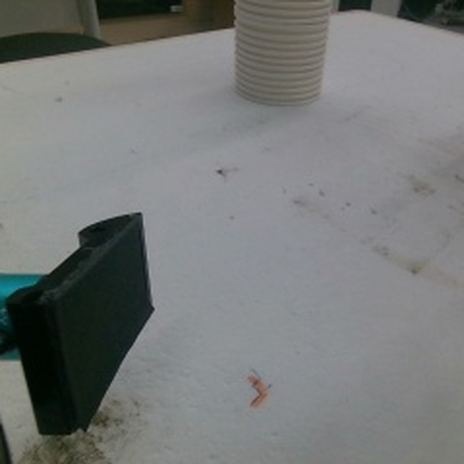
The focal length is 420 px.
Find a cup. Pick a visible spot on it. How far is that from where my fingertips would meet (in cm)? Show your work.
Where the fingertips would meet: at (314, 259), depth ~ 11.4 cm
Cup: at (283, 26), depth ~ 29.3 cm
Ahead = object depth - fingertip depth = 29.3 - 11.4 = 17.9 cm
Right of the fingertips ~ -0.6 cm
Down from the fingertips ~ -15.2 cm
Distance = sqrt(ahead**2 + right**2 + down**2) = sqrt(17.9**2 + (-0.6)**2 + (-15.2)**2) = 23.5 cm
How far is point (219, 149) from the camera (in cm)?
26.4
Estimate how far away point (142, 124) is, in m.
0.285
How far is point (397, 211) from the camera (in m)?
0.226
